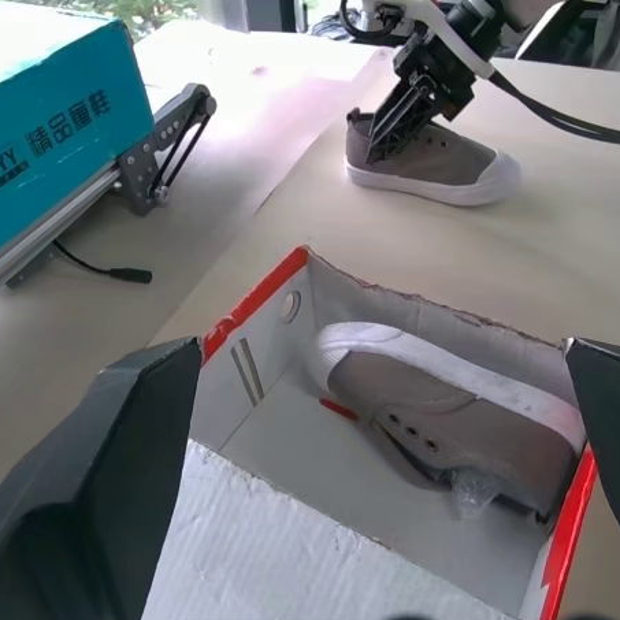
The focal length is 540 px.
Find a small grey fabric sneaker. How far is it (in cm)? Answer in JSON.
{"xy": [445, 167], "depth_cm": 47.5}
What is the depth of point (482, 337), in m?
0.297
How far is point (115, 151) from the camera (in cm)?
45.3
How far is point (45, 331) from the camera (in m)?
0.419
